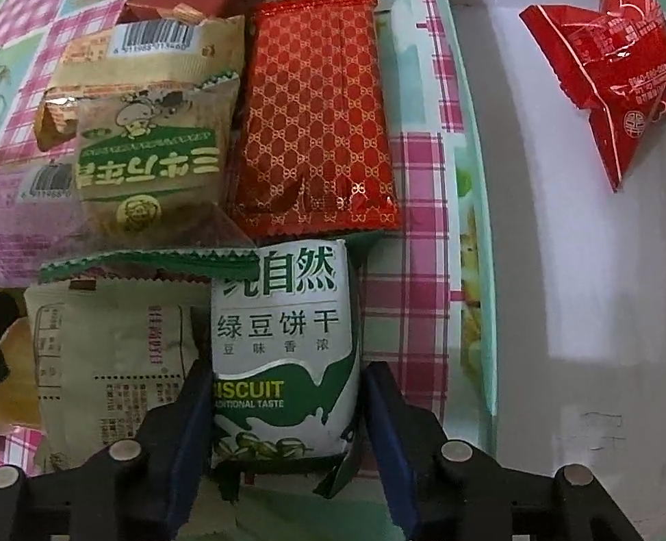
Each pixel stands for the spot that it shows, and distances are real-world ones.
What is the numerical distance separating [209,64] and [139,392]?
12.1 cm

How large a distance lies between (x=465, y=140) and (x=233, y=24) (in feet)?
0.35

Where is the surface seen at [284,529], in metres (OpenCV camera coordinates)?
(-0.014, 0.084, 0.119)

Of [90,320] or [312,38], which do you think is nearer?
[90,320]

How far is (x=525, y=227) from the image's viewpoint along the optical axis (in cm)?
13.5

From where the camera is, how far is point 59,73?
139 mm

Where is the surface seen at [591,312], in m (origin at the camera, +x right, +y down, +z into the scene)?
(0.089, 0.015, 0.124)

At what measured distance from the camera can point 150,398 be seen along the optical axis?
0.11 meters

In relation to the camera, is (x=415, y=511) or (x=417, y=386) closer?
(x=415, y=511)

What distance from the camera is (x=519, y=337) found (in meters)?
0.13

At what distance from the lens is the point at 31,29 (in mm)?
216

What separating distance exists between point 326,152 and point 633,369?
0.13 m

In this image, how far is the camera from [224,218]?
118 mm

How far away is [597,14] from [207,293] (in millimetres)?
163

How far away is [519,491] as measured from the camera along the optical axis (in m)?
0.07

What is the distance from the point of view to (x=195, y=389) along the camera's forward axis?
0.324 ft

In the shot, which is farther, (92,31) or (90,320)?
(92,31)

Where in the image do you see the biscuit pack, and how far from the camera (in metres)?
[283,353], 0.109 metres
